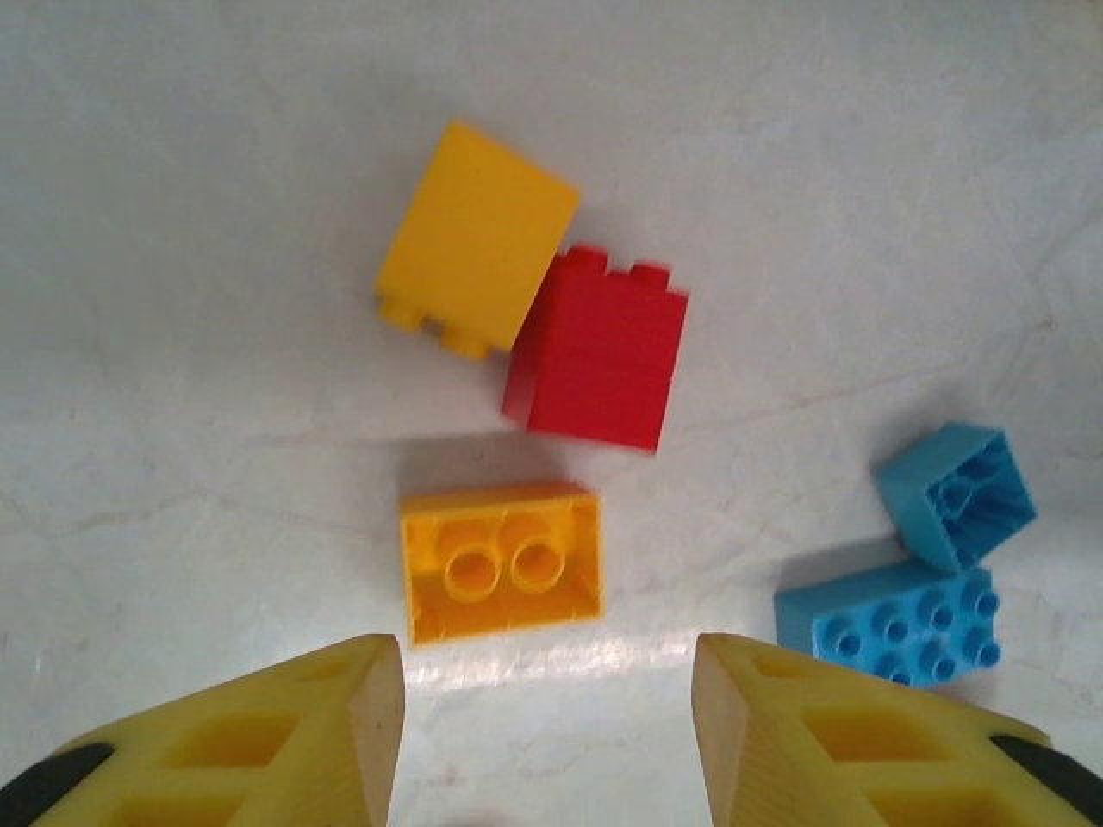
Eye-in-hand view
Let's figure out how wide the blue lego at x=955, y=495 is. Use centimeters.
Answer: 3.7 centimeters
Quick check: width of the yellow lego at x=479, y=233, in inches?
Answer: 1.2 inches
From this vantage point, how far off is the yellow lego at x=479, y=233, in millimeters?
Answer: 141 millimeters
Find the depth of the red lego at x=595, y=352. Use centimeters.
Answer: 15.0 centimeters
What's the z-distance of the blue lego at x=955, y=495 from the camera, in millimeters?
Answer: 204 millimeters
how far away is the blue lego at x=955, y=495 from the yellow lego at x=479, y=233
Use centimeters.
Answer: 16.5 centimeters
